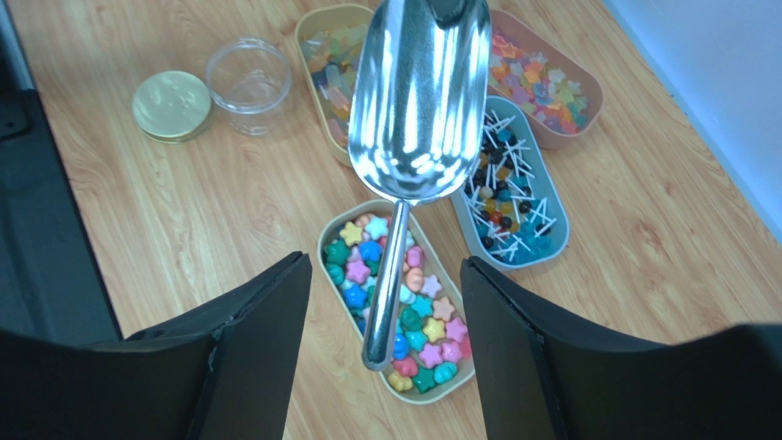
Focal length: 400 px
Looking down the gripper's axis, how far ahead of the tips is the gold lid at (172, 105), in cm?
28.5 centimeters
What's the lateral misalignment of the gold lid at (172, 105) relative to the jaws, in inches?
9.2 inches left
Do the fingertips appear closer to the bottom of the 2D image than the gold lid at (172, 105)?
yes
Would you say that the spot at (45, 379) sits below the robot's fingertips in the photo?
yes
